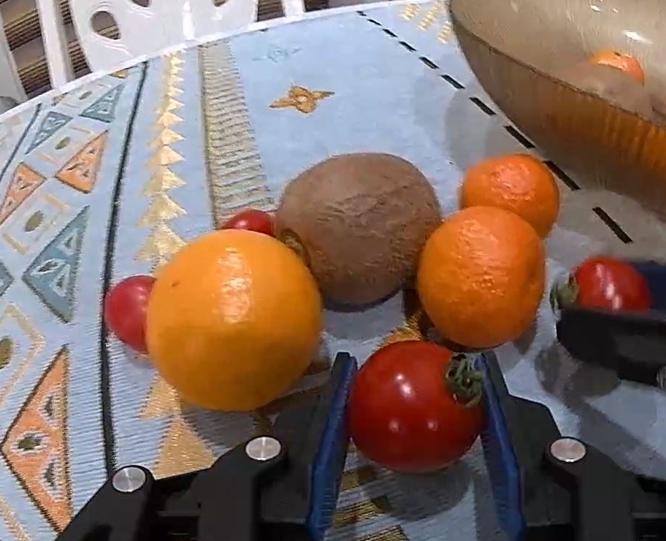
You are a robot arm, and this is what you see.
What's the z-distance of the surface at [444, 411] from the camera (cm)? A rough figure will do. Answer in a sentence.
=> The surface at [444, 411] is at a depth of 9 cm.
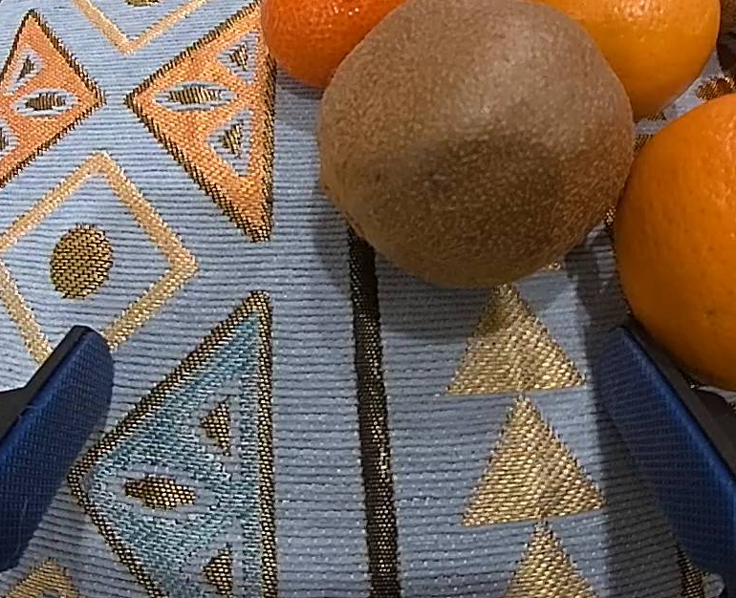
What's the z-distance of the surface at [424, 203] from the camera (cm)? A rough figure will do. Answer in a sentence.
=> The surface at [424, 203] is at a depth of 9 cm.
